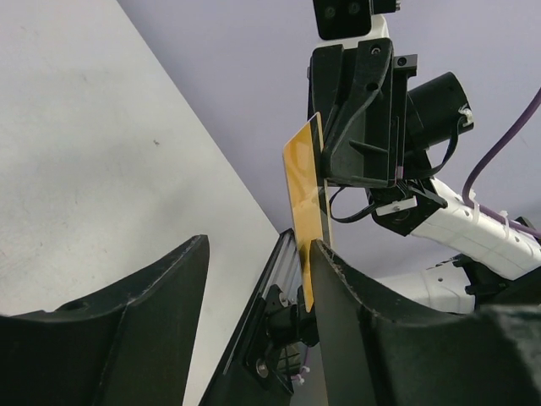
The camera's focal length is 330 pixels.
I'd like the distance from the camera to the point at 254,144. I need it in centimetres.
77.2 cm.

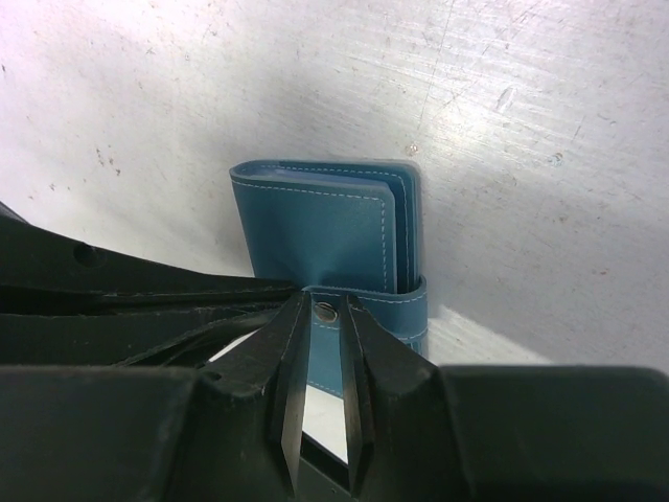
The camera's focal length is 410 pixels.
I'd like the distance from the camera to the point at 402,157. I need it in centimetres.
13.7 cm.

